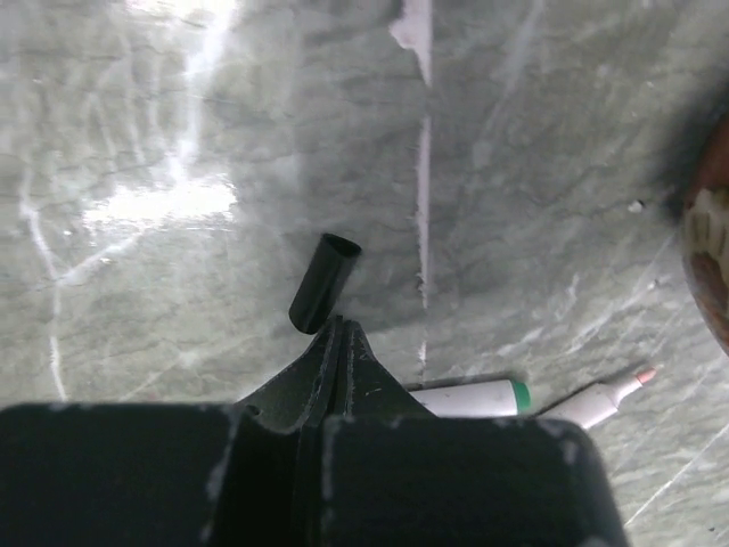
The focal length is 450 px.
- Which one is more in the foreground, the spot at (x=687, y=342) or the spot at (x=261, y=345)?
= spot at (x=261, y=345)
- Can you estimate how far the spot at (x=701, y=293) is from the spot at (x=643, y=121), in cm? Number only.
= 5.1
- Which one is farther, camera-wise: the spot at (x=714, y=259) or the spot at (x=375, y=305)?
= spot at (x=375, y=305)
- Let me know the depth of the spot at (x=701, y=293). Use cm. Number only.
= 11.7
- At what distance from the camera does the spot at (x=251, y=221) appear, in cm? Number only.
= 12.8
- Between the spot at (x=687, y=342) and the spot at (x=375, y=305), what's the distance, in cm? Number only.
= 13.1
